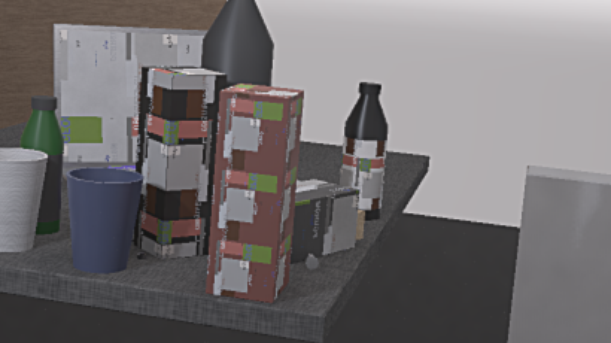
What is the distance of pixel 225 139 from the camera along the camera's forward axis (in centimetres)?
111.3

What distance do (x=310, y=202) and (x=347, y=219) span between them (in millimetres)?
84

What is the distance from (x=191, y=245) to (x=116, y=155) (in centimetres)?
44.0

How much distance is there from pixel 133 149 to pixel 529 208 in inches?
43.22

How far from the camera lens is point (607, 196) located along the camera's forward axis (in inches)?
96.33

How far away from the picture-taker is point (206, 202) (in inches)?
50.03

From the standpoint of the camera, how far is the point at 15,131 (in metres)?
1.96

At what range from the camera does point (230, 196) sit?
3.682 ft

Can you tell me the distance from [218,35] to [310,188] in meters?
0.21

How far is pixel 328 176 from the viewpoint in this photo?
1.80 meters

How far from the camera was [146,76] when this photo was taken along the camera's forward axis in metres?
1.26

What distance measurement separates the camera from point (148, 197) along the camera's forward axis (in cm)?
126.7

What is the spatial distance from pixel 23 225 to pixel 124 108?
0.48m

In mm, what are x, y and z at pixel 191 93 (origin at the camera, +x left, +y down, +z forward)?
(124, -85, 1230)

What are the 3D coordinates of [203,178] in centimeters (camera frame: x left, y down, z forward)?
(11.4, 0.8, 126.2)

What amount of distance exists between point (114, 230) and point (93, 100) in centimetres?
52.8

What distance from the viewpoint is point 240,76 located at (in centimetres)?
134.5

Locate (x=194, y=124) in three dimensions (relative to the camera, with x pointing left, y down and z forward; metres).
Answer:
(0.122, -0.051, 1.241)
